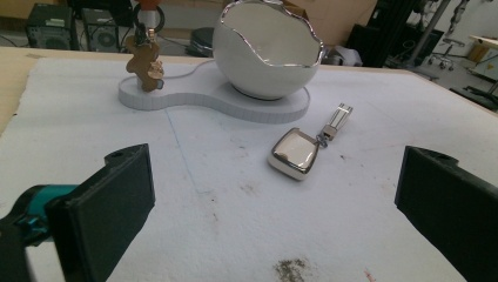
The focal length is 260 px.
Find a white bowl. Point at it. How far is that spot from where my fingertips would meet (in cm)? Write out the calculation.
Where the fingertips would meet: at (270, 157), depth ≈ 11.4 cm
White bowl: at (267, 44), depth ≈ 36.2 cm
Forward = object depth − fingertip depth = 36.2 − 11.4 = 24.8 cm
Right of the fingertips ≈ 1.6 cm
Down from the fingertips ≈ -14.5 cm
Distance = √(forward² + right² + down²) = √(24.8² + 1.6² + (-14.5)²) = 28.8 cm
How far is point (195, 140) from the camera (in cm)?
25.3
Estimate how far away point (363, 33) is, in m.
3.072
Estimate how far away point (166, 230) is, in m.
0.170
